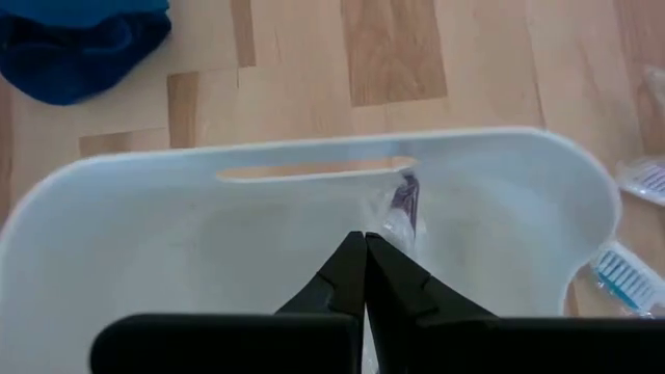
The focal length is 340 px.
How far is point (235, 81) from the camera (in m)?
0.162
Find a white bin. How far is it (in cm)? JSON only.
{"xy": [137, 235], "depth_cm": 15.0}
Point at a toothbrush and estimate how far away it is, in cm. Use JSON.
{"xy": [629, 278], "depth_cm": 14.2}
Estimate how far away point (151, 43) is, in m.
0.157
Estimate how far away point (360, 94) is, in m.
0.161
